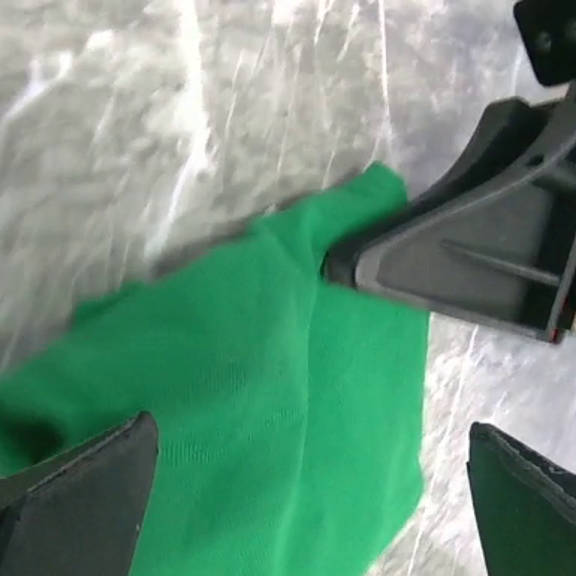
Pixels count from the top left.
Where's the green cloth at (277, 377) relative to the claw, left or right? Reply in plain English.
To bring the tool in line with the green cloth at (277, 377), nudge it left.

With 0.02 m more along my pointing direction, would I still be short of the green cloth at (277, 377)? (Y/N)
Y

